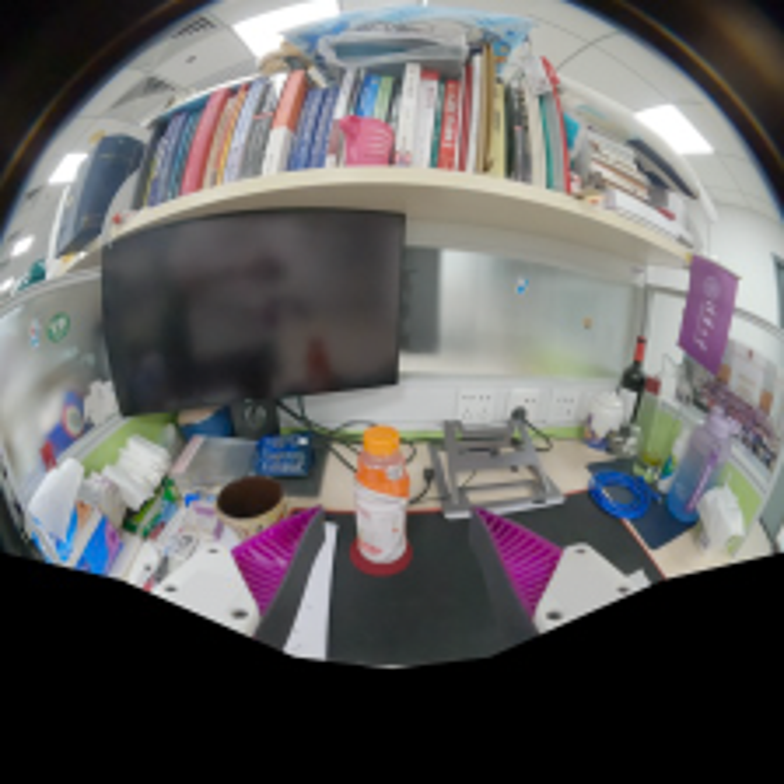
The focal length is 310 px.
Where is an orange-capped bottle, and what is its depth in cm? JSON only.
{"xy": [383, 484], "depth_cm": 31.7}
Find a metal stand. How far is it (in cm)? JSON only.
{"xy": [484, 456], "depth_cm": 54.5}
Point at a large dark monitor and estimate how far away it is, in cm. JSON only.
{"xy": [239, 306], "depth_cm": 42.9}
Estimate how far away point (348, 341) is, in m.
0.519
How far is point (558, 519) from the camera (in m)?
0.430
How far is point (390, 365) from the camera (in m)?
0.566
